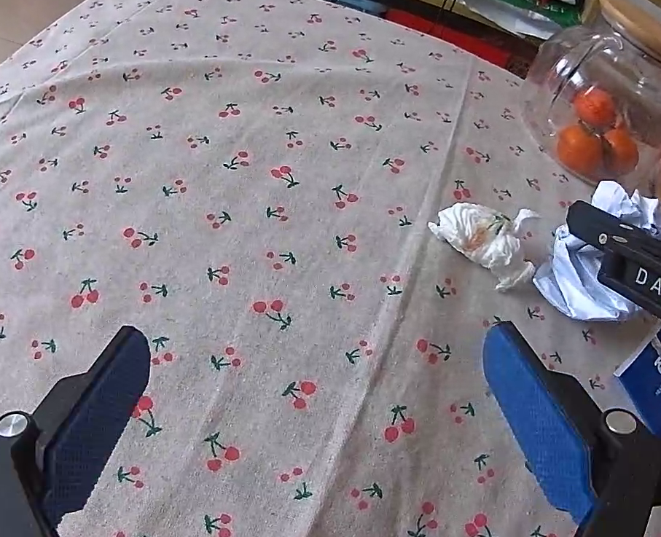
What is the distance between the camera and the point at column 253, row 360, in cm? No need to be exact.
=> 20 centimetres.
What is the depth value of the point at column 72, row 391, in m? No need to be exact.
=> 0.08 metres.
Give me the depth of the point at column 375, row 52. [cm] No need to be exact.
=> 34 centimetres.
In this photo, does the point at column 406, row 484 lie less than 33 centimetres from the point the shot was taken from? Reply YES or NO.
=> YES.
